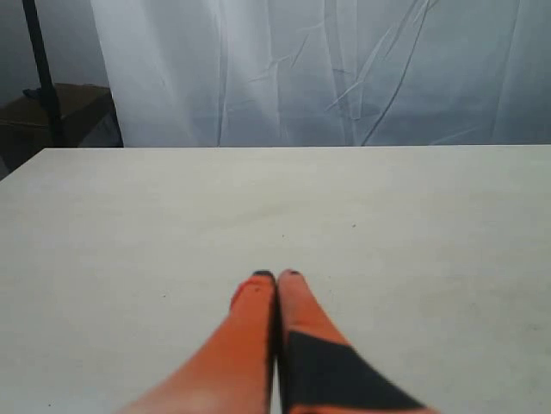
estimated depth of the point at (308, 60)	30.8 inches.
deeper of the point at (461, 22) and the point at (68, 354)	The point at (461, 22).
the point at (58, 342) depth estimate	14.0 inches.
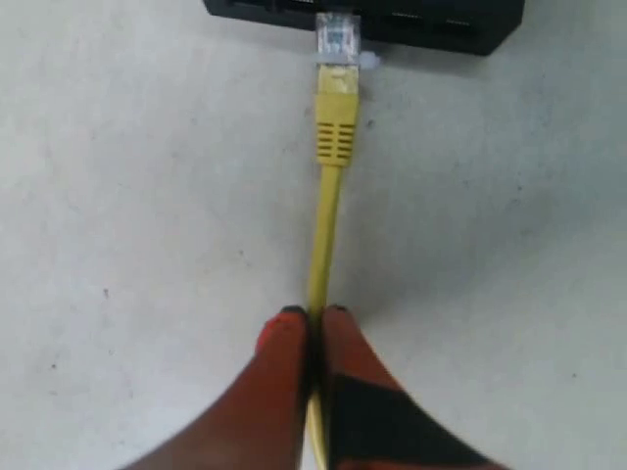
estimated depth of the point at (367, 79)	5.4 inches.
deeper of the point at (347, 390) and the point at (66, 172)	The point at (66, 172).
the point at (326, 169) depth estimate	4.7 inches.
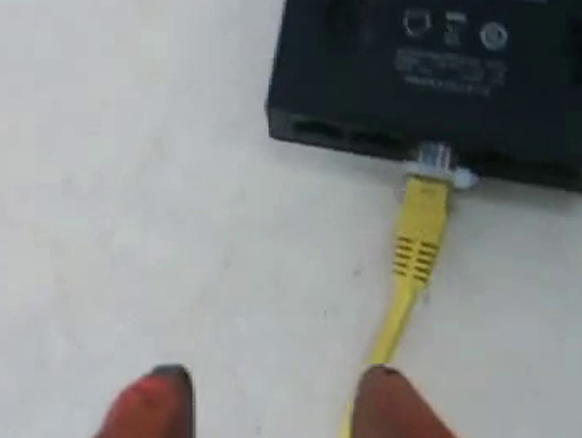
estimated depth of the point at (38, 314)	7.9 inches.
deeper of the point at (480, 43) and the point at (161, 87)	The point at (161, 87).
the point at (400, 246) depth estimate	7.5 inches.
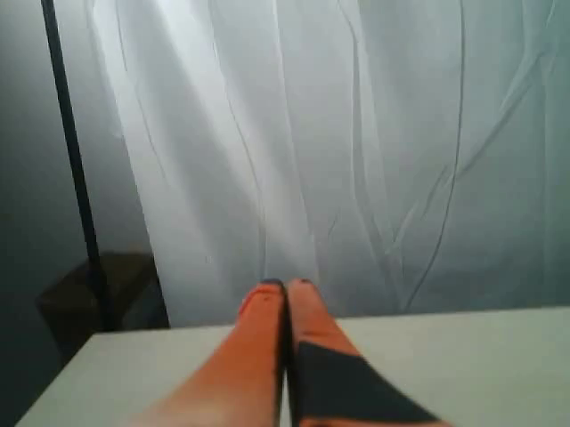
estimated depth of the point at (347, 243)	33.1 inches.
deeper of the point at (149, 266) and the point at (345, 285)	The point at (149, 266).
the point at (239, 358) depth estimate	3.0 inches.
